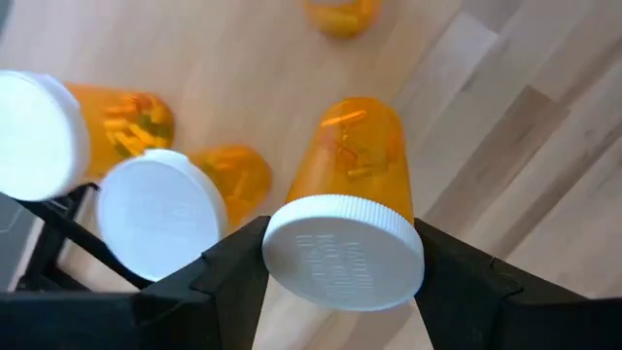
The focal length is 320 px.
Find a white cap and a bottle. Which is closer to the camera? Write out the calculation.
White cap: at (42, 174), depth: about 11.1 cm
Bottle: at (344, 248), depth: about 8.2 cm
Compare the depths: 8.2 < 11.1
Answer: bottle
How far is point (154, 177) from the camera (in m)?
0.111
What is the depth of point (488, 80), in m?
0.270
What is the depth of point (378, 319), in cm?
34.4
